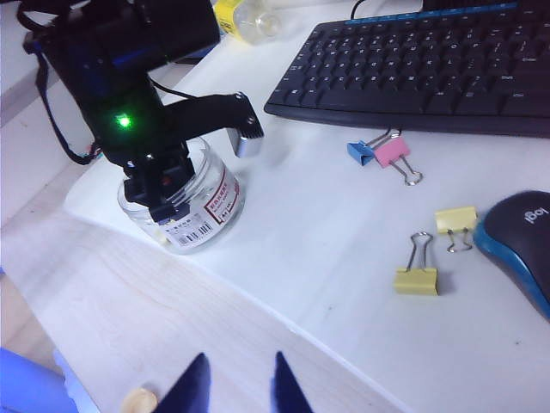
does the point at (387, 67) sit further than 200mm away from the lens
Answer yes or no. Answer: yes
What's the distance to the box at pixel (202, 202) from the camera position? Tell me briefly. Answer: 340mm from the camera.
Find the depth of the point at (31, 391). Tell me briefly. Answer: 807mm from the camera.
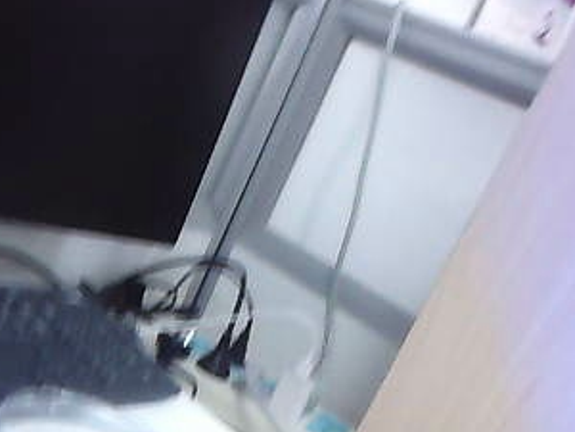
does the point at (282, 114) sit further than 2000mm away from the lens
Answer yes or no. Answer: no
What's the distance to the point at (403, 325) from the camera position? Tell me briefly. Answer: 874mm from the camera.
Find the depth of the point at (393, 125). Tell me briefly. Answer: 925mm from the camera.
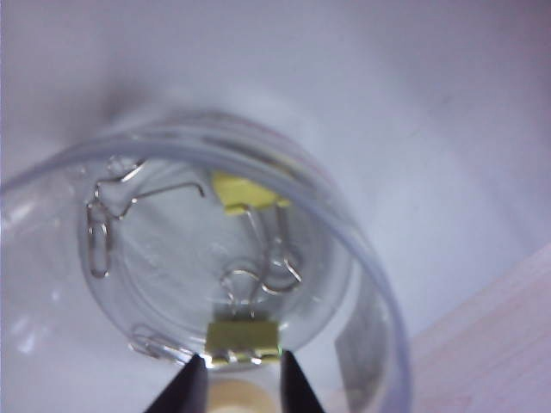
does the yellow clip at pixel (243, 342) sit further than 300mm away from the lens
Answer yes or no. Answer: no
What's the distance to the point at (510, 268) from the camera position? Tell me briefly. Answer: 141mm from the camera.
Find the depth of the point at (449, 285). Tell me briefly. Answer: 143mm from the camera.
